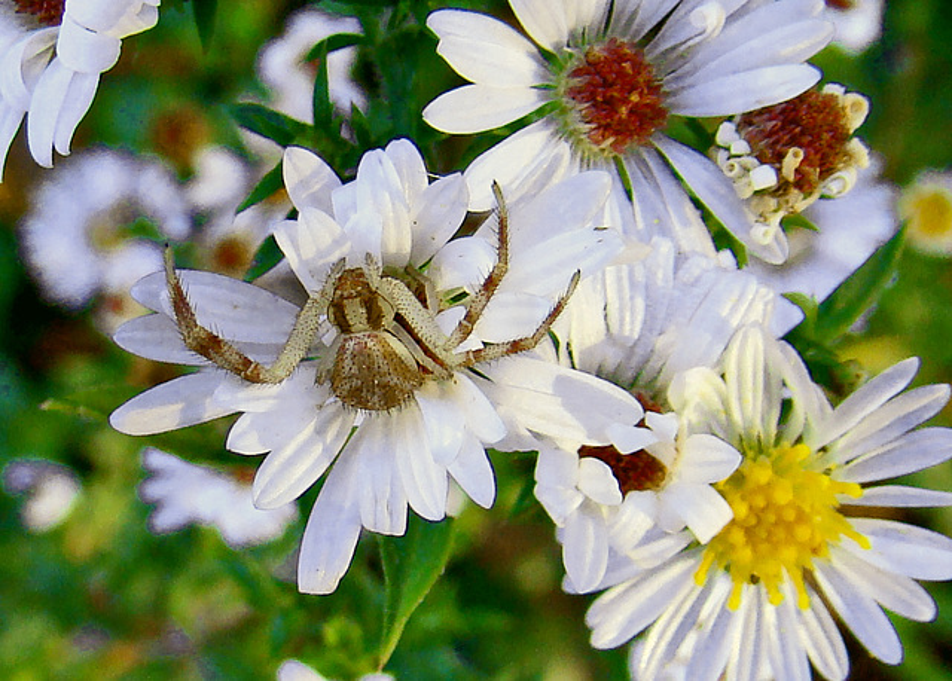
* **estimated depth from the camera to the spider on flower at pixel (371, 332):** 52 mm
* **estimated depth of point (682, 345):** 55 mm
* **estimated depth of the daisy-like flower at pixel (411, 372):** 52 mm
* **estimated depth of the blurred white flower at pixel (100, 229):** 91 mm
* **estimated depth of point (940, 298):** 97 mm
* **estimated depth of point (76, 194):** 92 mm
